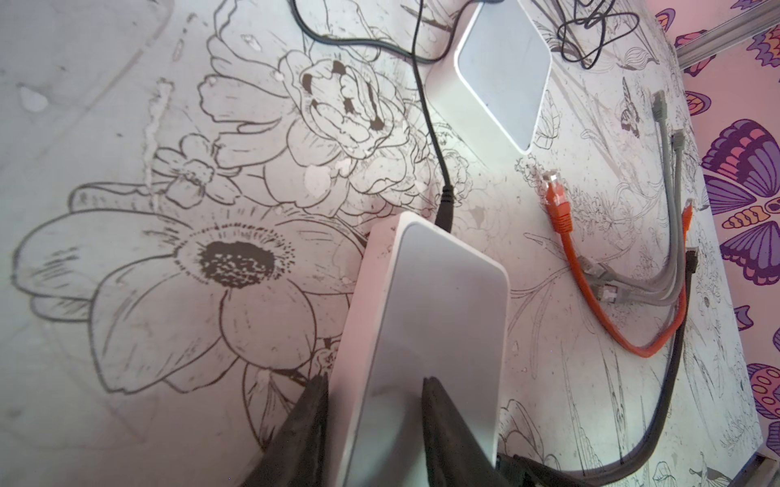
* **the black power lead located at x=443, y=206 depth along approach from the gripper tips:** 7 cm
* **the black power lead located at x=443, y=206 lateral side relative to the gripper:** right
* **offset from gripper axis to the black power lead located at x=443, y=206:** right: 4 cm and up: 4 cm
